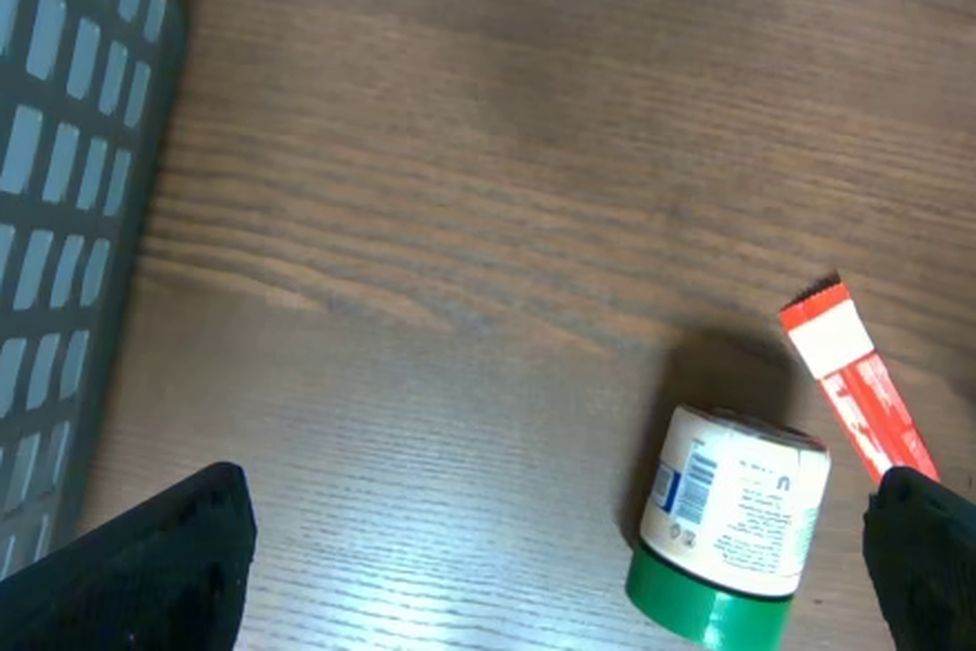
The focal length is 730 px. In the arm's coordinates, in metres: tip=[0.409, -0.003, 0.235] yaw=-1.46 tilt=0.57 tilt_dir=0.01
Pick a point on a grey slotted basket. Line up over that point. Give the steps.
Grey slotted basket: pixel (12, 25)
Where the gripper would land: (515, 379)
Error right in the image ≈ -0.147 m
Error up in the image ≈ 0.107 m
Image right, in the arm's axes = (cos(yaw), sin(yaw)) = (cos(-1.46), sin(-1.46)) = (0.111, -0.994)
Image up, in the arm's axes = (-sin(yaw), cos(yaw)) = (0.994, 0.111)
Move = error right · image right + error up · image up = -0.147 · (0.111, -0.994) + 0.107 · (0.994, 0.111) = (0.090, 0.158) m
New position = tip + move = (0.409, -0.003) + (0.090, 0.158) = (0.499, 0.155) m
Distance to move = √(0.090² + 0.158²) = 0.182 m
Lined up before the move (within 0.02 m)? 0.182 ≥ 0.02, so no
